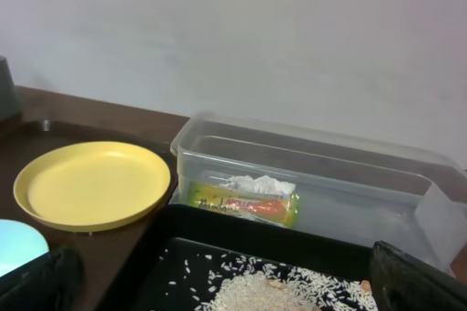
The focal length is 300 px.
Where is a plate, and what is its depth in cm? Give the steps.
Position in the image: (87, 185)
Edge pixels: (14, 186), (169, 186)
Size in the image = 169 − 14 = 155 px
Actual size ≈ 18.3 cm
Depth = focal length × actual size / size in the image = 300 × 18.3 / 155 = 35.4 cm
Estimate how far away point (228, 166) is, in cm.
30.4
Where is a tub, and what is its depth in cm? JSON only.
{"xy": [338, 183], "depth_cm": 29.2}
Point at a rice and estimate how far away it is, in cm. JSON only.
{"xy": [265, 295], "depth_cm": 27.3}
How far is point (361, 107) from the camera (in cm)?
55.0
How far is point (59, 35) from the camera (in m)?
0.613
